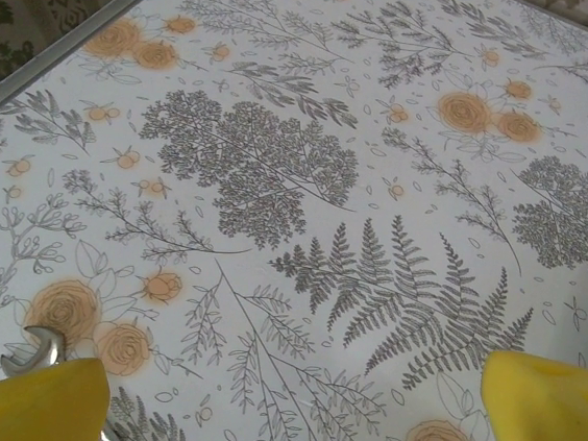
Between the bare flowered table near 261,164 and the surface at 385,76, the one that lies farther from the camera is the surface at 385,76.
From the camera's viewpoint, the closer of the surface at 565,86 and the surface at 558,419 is the surface at 558,419.
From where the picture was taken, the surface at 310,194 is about 27cm away.
